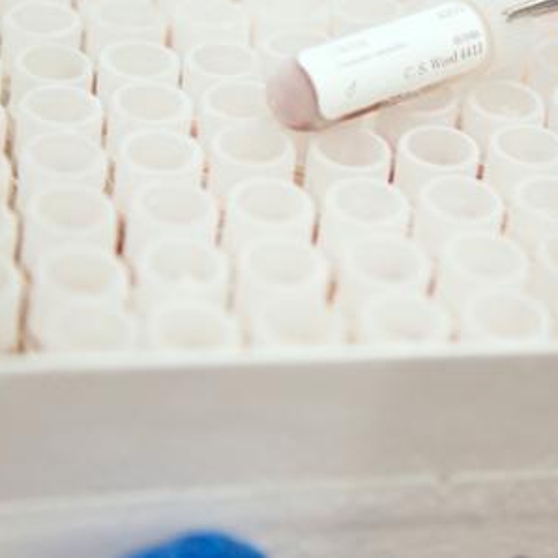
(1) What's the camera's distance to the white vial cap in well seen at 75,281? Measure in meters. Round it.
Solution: 0.27
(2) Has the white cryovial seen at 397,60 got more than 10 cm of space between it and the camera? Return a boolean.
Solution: true
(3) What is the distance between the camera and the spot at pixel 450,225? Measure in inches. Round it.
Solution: 11
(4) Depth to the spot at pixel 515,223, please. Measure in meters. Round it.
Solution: 0.28
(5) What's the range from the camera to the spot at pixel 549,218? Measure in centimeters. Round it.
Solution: 28
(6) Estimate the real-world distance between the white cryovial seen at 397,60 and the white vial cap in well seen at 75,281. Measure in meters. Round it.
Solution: 0.06
